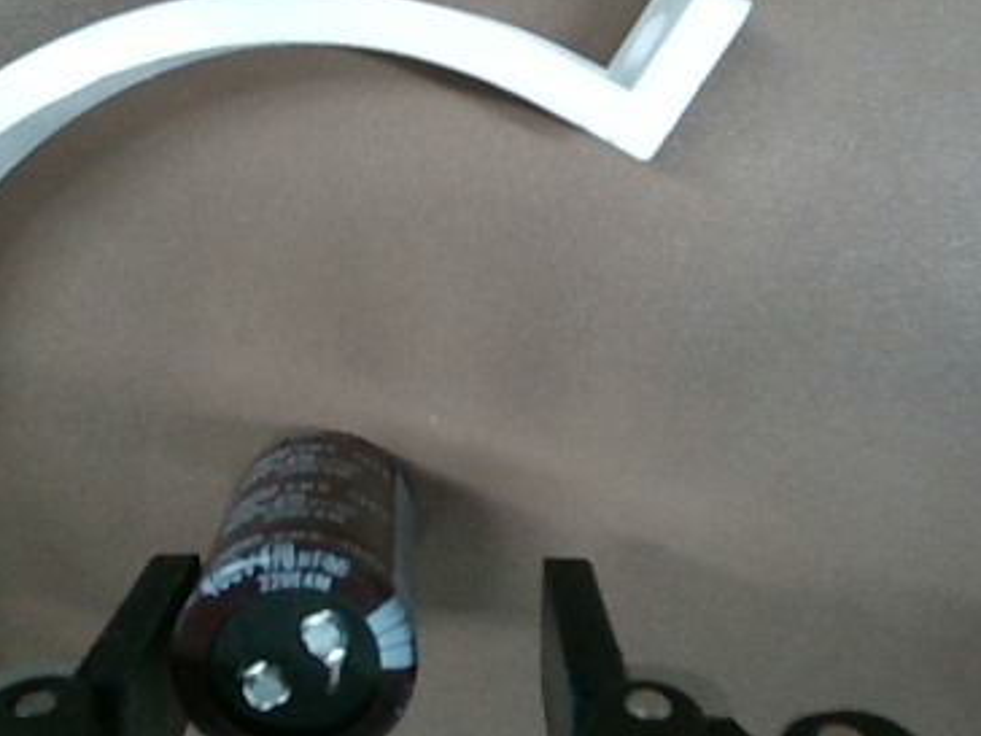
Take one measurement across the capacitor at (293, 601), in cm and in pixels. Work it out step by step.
True size ≈ 2.7 cm
Edge pixels: (187, 605), (411, 597)
Size in the image = √((411 − 187)² + (605 − 597)²) = 224 px
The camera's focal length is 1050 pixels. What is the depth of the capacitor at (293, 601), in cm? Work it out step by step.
Depth = focal length × true size / size in the image = 1050 × 2.7 / 224 = 12.7 cm
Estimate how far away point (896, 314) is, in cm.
16.4
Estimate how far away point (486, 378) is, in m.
0.165
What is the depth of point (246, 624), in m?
0.123
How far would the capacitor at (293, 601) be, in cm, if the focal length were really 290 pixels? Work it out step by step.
Depth = focal length × true size / size in the image = 290 × 2.7 / 224 = 3.5 cm
